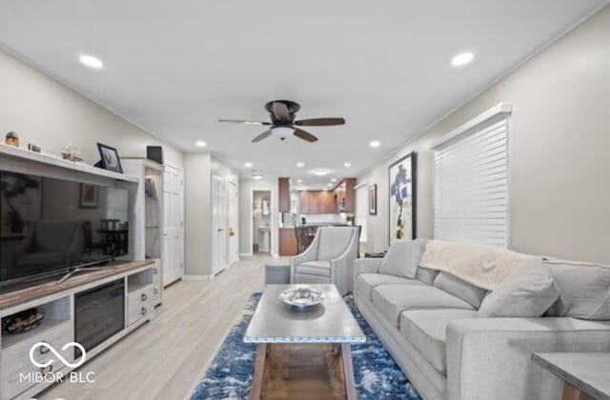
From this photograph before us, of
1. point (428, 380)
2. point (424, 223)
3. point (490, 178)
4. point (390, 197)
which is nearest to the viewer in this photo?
point (428, 380)

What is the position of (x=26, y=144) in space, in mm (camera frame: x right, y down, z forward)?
(-2240, -448, 2395)

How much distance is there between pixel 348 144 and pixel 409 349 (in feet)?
11.8

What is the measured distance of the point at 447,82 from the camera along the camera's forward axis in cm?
271

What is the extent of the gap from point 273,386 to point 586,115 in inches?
104

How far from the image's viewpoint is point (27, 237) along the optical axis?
206cm

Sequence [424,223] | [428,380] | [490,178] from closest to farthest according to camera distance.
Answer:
[428,380]
[490,178]
[424,223]

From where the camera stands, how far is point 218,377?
2.13m

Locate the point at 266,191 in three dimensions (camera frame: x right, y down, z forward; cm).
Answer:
(-127, -27, 982)

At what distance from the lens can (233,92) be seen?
291 centimetres

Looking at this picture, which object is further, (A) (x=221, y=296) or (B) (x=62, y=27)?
(A) (x=221, y=296)

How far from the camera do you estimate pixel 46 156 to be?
219cm

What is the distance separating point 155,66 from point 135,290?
7.11 ft

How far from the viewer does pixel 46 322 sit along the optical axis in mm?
2137

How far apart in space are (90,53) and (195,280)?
13.4 ft

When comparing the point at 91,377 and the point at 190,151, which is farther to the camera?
the point at 190,151

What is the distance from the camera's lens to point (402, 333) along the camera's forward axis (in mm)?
2068

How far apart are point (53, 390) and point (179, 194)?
357cm

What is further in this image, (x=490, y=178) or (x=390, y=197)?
(x=390, y=197)

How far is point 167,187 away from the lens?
4.80 meters

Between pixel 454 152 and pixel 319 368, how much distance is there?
8.73 ft

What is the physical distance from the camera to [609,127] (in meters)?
1.71

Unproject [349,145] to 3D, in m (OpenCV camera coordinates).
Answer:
(0.75, -0.93, 5.07)
